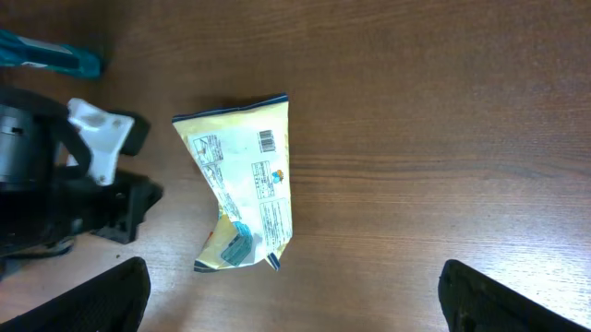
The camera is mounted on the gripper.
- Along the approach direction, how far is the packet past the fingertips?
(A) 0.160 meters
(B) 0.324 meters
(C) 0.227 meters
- (C) 0.227 meters
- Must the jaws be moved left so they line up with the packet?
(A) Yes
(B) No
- (A) Yes
